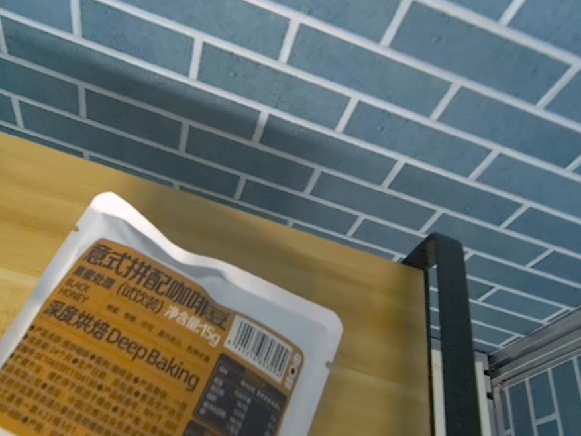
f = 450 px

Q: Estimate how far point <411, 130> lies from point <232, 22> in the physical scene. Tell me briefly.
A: My estimate is 16.5 centimeters.
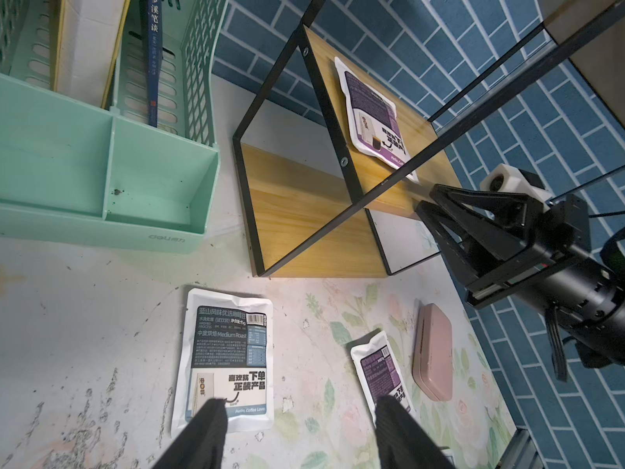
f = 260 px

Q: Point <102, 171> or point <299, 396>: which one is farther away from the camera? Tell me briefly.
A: My answer is point <299, 396>.
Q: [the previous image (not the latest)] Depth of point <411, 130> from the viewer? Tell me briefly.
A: About 37.4 centimeters.
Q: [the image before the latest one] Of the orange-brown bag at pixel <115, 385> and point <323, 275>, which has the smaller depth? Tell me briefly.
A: The orange-brown bag at pixel <115, 385>, it seems.
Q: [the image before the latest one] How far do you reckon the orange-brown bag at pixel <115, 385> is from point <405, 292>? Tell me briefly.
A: It comes to 12.4 centimeters.
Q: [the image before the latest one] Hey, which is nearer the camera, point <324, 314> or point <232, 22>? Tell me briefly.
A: Pretty sure it's point <324, 314>.
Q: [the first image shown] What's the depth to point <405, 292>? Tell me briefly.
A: Looks like 19.7 centimeters.
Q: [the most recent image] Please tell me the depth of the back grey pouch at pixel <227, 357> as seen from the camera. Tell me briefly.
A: Around 24.6 centimeters.
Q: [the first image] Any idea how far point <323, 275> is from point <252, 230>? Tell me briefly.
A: It's about 3.5 centimeters.
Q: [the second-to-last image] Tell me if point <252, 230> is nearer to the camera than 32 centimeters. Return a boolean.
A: True
